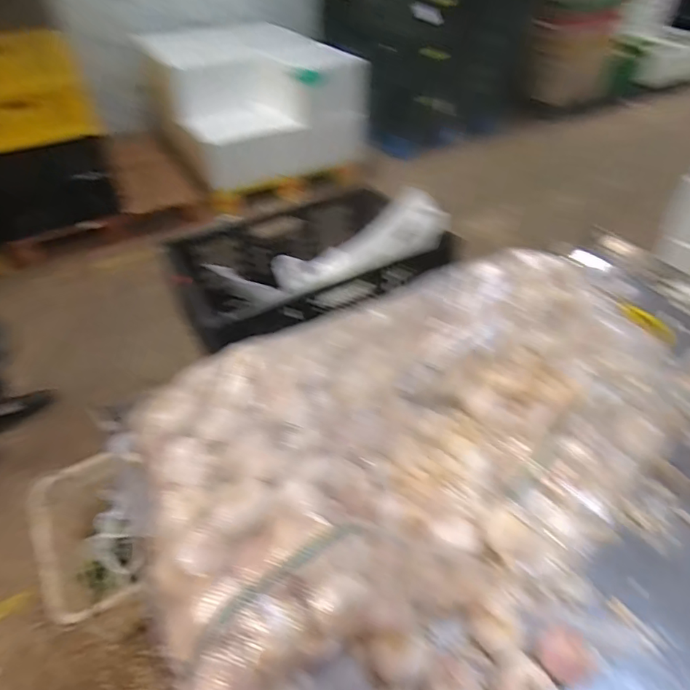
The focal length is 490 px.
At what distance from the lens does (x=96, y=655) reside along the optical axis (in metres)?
1.231

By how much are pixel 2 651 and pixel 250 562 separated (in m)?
1.249

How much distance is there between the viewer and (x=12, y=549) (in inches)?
59.04

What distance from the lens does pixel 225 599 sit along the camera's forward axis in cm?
44.6

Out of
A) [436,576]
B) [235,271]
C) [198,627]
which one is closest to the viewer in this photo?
[198,627]

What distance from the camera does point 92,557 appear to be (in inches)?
50.93

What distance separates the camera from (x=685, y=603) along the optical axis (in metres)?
0.564

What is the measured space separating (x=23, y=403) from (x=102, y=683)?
102.0 centimetres

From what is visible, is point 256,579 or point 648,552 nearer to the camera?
point 256,579

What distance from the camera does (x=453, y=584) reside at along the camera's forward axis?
54.2cm

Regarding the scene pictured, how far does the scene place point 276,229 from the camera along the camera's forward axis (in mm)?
1246

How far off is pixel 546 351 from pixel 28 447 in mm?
1819

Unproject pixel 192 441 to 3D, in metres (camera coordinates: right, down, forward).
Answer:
(-0.177, 0.112, 0.567)

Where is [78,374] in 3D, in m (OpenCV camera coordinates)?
(-0.993, 0.110, 1.818)

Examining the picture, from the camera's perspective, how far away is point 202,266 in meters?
1.226

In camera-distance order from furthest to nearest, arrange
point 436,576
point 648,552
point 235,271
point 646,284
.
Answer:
point 235,271 → point 646,284 → point 648,552 → point 436,576

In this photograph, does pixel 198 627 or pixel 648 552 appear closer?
pixel 198 627

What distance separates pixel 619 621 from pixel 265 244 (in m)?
1.042

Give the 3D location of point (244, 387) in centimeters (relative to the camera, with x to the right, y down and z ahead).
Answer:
(-12.6, 5.3, 60.9)

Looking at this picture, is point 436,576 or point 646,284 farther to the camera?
point 646,284

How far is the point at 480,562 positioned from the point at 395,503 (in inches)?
4.42

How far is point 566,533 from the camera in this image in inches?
22.61

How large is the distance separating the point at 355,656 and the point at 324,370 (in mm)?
324
